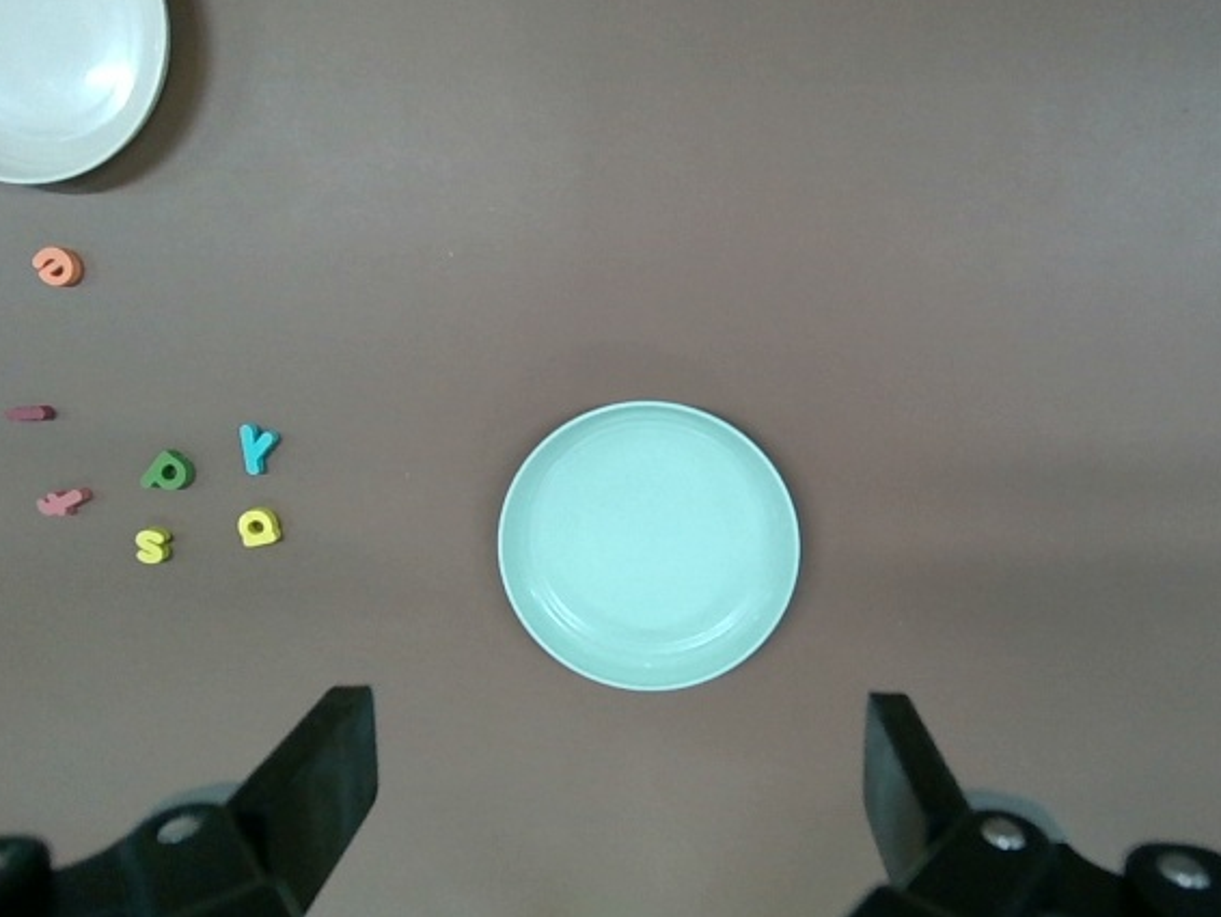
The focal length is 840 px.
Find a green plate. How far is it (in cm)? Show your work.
Pixel: (650, 546)
Opposite edges: (499, 546), (801, 546)
Size in the image = 801 - 499 = 302 px
Physical size ≈ 19.9 cm
Depth = focal length * physical size / size in the image = 840 * 19.9 / 302 = 55.4 cm
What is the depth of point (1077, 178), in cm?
52.0
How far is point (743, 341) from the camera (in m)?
0.55
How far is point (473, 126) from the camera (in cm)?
53.2
